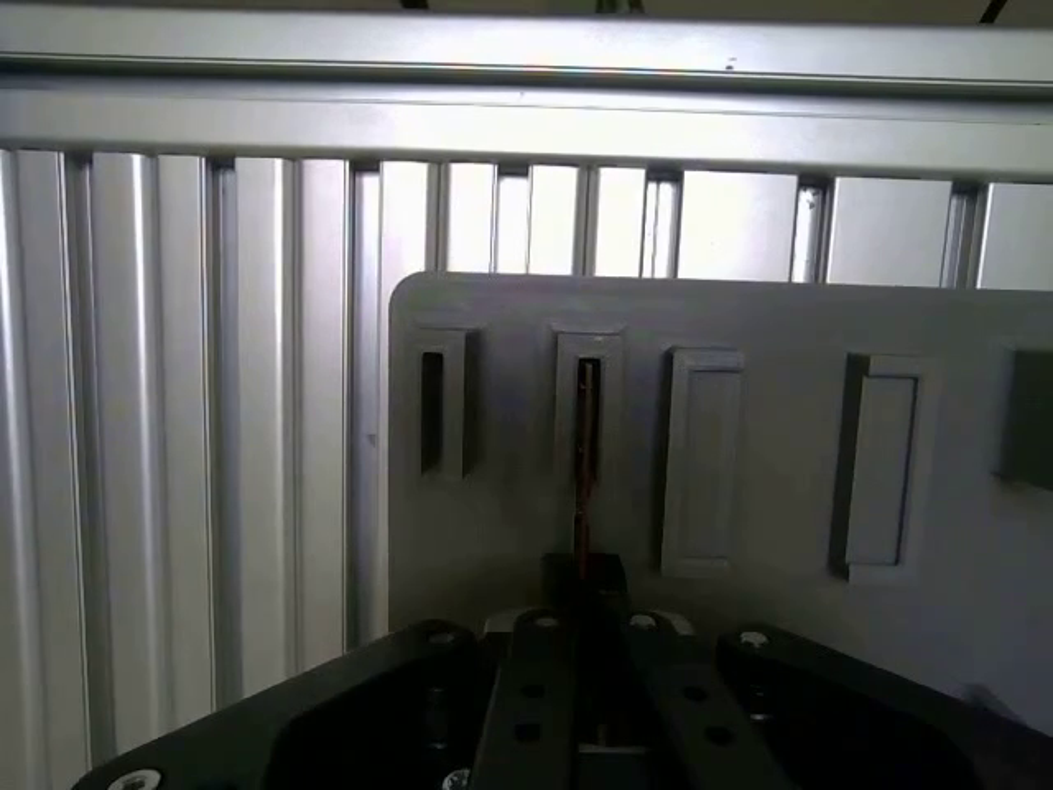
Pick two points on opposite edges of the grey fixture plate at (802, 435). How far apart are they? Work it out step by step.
Real size ≈ 9.0 cm
Edge pixels: (718, 625), (729, 283)
Size in pixels = sqrt((729 - 718)^2 + (625 - 283)^2) = 342 px
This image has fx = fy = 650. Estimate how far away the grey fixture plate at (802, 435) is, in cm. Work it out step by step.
Distance = focal length * real size / size in pixels = 650 * 9.0 / 342 = 17.1 cm
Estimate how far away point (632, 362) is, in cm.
16.5
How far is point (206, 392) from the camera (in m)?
0.181
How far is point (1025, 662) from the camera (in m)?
0.174
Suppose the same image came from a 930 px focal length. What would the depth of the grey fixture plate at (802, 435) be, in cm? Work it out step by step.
Distance = focal length * real size / size in pixels = 930 * 9.0 / 342 = 24.5 cm
